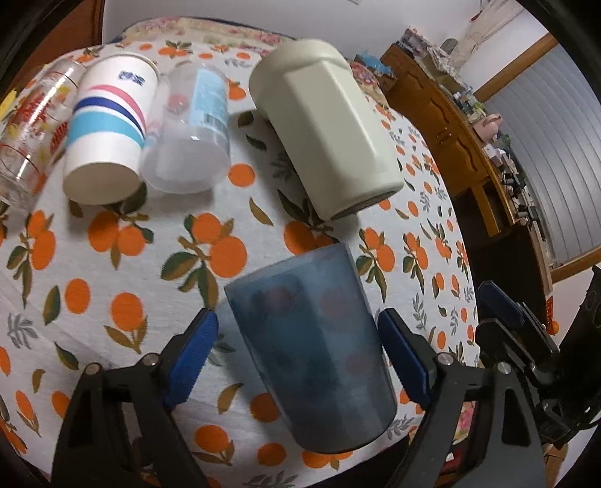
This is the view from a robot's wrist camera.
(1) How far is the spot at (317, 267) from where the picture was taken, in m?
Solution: 0.092 m
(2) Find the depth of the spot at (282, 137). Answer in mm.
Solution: 153 mm
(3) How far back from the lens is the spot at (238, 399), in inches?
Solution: 4.5 in
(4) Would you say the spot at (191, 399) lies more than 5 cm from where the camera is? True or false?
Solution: true
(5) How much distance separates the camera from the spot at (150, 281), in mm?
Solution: 113 mm
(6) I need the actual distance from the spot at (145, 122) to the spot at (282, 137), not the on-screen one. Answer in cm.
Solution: 9.6 cm
